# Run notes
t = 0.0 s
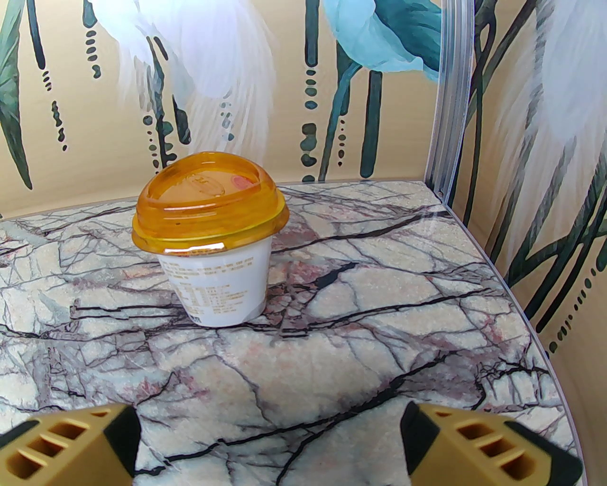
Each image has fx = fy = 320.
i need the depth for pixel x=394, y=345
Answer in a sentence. In camera coordinates, pixel x=394, y=345 has a depth of 220 millimetres.
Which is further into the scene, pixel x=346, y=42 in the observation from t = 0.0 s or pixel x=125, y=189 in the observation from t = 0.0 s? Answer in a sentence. As for pixel x=346, y=42 in the observation from t = 0.0 s and pixel x=125, y=189 in the observation from t = 0.0 s, the farther away is pixel x=125, y=189 in the observation from t = 0.0 s.
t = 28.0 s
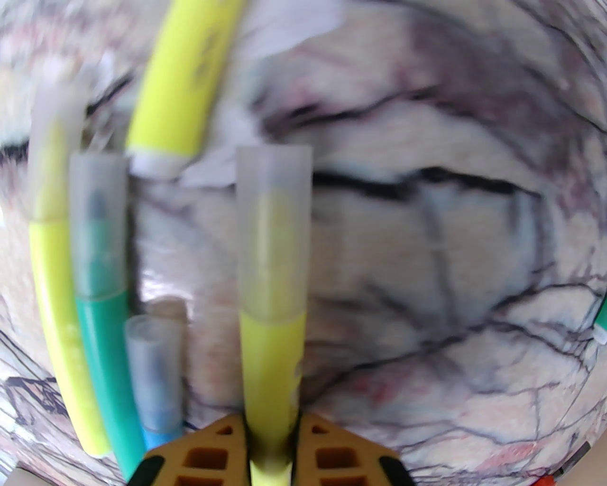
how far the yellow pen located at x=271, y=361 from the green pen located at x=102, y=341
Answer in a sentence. Between the yellow pen located at x=271, y=361 and the green pen located at x=102, y=341, the distance is 45 millimetres.
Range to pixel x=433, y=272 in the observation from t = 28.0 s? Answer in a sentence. The distance from the camera to pixel x=433, y=272 in the observation from t = 28.0 s is 78 millimetres.
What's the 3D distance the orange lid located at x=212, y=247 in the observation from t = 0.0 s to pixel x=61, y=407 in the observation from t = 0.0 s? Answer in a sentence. Going straight from the orange lid located at x=212, y=247 in the observation from t = 0.0 s to pixel x=61, y=407 in the observation from t = 0.0 s covers 178 millimetres.
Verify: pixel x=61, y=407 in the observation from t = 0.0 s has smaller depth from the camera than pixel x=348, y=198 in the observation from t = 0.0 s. yes
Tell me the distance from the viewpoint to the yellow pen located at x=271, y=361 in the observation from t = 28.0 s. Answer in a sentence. The yellow pen located at x=271, y=361 in the observation from t = 28.0 s lies at roughly 69 millimetres from the camera.
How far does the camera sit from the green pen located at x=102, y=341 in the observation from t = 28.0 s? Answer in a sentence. The green pen located at x=102, y=341 in the observation from t = 28.0 s is at a depth of 73 millimetres.
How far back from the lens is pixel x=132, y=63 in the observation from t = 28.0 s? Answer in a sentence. The camera's distance to pixel x=132, y=63 in the observation from t = 28.0 s comes out to 65 millimetres.
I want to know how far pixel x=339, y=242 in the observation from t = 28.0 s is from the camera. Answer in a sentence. By my estimate, pixel x=339, y=242 in the observation from t = 28.0 s is 77 millimetres from the camera.
